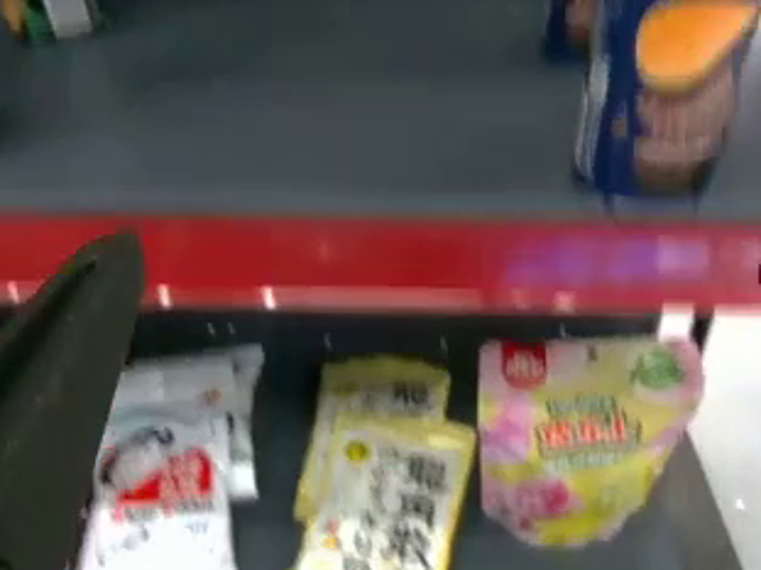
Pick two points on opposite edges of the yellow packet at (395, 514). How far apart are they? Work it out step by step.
True size ≈ 12.2 cm
Opposite edges: (320, 498), (457, 528)
Size in the image = sqrt((457 - 320)^2 + (528 - 498)^2) = 140 px
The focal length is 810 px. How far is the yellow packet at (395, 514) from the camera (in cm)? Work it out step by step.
Depth = focal length * true size / size in the image = 810 * 12.2 / 140 = 70.6 cm
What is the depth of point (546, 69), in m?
0.480
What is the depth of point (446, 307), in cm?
37.4
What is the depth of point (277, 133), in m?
0.429
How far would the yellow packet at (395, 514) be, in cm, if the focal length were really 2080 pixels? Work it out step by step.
Depth = focal length * true size / size in the image = 2080 * 12.2 / 140 = 181.3 cm
